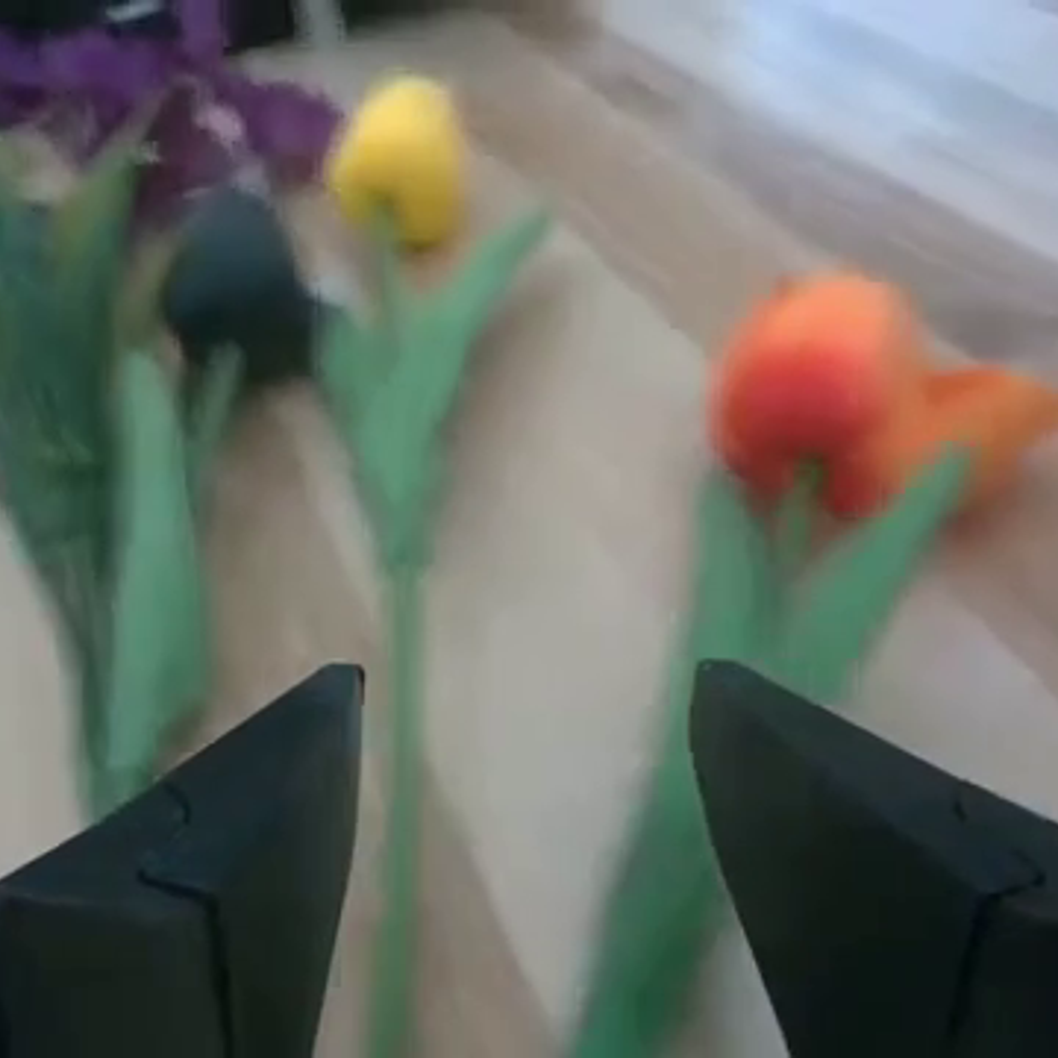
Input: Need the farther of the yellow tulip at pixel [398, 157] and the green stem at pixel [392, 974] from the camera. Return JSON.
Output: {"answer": "yellow tulip"}
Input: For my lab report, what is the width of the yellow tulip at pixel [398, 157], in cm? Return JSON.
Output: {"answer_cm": 3.3}
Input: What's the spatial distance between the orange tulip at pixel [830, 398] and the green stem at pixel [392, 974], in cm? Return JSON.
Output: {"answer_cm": 10.7}
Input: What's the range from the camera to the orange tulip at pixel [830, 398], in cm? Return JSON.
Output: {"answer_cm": 14.9}
